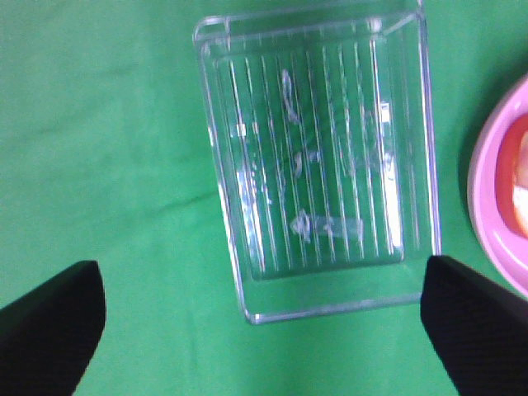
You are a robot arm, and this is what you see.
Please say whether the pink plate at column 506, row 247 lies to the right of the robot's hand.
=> Yes.
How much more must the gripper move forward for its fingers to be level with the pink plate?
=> 0.160 m.
